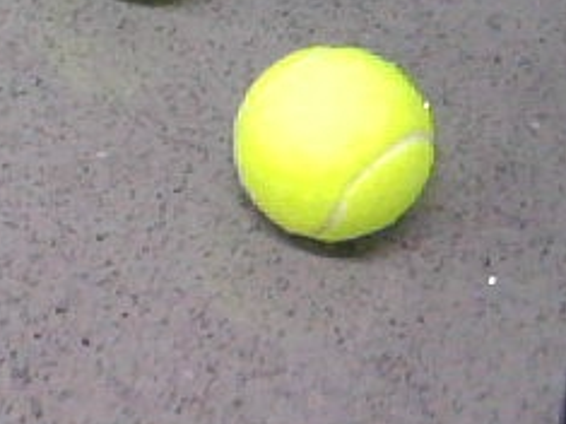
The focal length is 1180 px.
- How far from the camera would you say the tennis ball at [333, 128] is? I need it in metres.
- 0.383 m
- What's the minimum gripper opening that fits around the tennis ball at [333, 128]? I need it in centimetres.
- 6.5 cm
